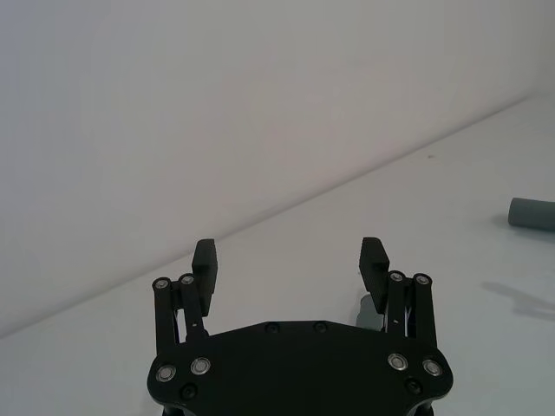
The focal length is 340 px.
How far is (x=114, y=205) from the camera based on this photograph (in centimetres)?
34.3

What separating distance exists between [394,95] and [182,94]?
0.319 m

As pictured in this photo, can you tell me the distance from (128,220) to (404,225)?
12.39 inches

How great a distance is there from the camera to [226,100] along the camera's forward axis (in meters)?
0.365

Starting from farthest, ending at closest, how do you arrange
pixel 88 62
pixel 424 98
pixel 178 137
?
pixel 424 98 > pixel 178 137 > pixel 88 62

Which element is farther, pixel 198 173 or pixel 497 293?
pixel 198 173

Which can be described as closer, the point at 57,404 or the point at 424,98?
the point at 57,404

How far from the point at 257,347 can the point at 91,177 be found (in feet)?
0.929

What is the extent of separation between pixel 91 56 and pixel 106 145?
75 mm

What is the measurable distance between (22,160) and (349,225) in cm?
34.6

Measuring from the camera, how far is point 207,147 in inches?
14.67

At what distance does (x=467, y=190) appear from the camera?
456 millimetres

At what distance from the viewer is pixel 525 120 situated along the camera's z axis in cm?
59.6

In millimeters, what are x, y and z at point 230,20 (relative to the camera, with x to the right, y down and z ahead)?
(-46, -188, 337)

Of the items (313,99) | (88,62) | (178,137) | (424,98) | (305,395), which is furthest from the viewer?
(424,98)

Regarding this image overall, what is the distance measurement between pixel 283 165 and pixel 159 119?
6.52 inches

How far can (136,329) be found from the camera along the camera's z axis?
34.8cm

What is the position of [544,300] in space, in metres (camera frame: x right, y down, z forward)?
(0.226, 0.077, 0.285)

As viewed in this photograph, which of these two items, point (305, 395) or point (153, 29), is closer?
point (305, 395)

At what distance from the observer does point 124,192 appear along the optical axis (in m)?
0.342

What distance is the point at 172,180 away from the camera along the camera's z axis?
1.192 ft

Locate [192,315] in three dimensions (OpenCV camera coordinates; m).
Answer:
(-0.032, 0.040, 0.130)

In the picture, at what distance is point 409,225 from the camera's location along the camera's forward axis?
0.410 metres
